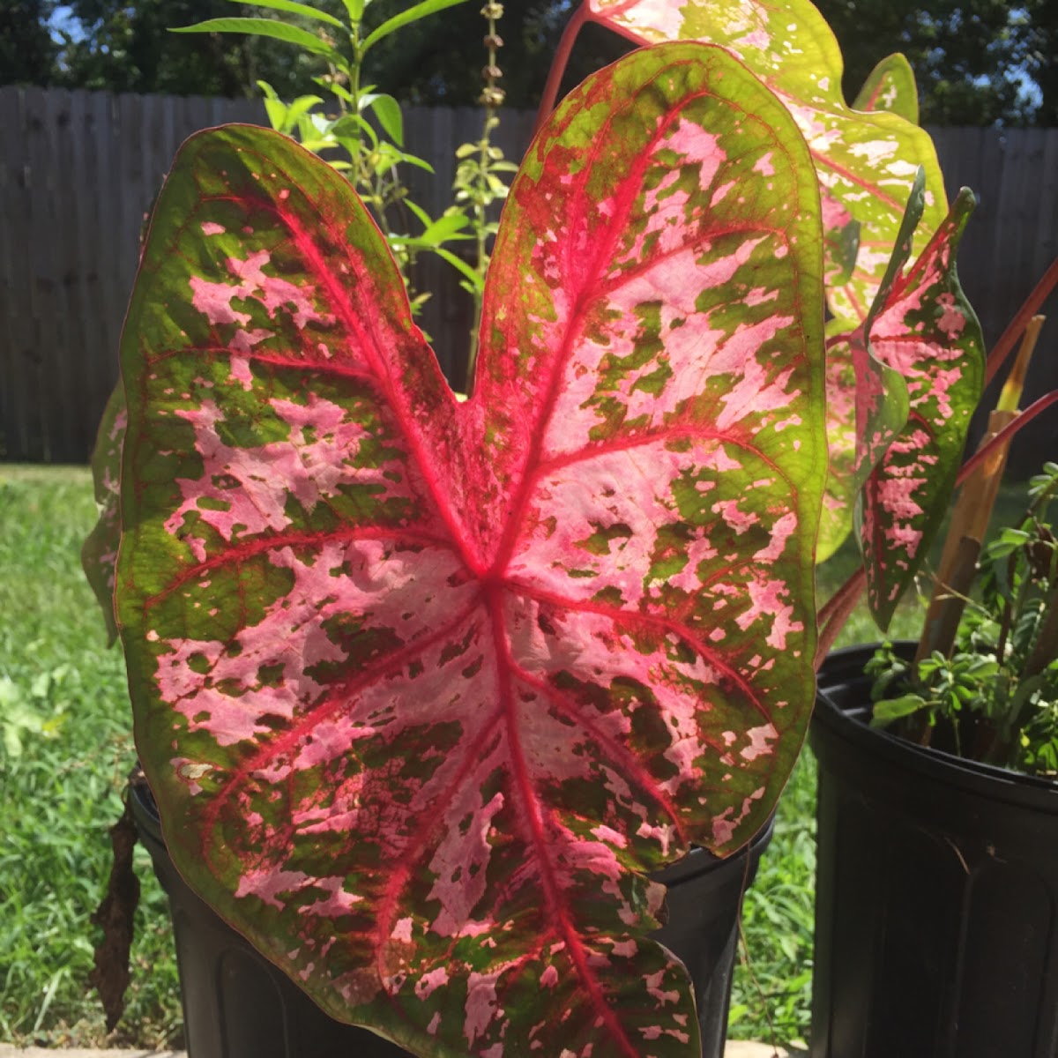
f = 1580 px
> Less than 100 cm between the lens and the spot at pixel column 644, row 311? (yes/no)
Yes
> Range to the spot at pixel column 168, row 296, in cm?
Looks like 56.7 cm.
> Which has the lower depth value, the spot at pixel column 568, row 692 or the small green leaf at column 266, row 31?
It's the spot at pixel column 568, row 692.
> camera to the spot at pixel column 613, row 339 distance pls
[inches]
It's roughly 23.0 in from the lens.
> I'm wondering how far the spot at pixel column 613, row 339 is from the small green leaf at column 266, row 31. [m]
Around 0.272 m.
